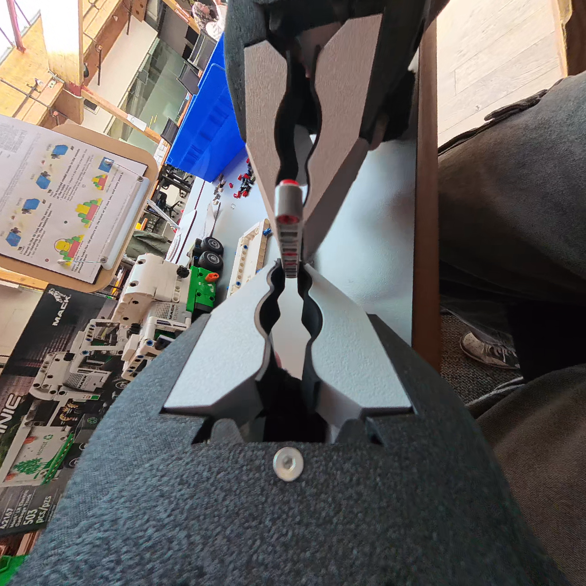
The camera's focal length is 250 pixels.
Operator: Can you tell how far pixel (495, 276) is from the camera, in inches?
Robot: 11.4 in, roughly.
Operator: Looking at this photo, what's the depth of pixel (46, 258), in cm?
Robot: It's 50.3 cm away.
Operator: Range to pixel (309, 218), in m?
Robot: About 0.124 m.
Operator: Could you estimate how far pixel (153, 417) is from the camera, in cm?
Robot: 6.2 cm.
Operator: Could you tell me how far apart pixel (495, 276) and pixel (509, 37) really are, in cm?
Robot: About 126.2 cm.
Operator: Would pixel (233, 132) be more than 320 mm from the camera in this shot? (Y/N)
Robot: Y
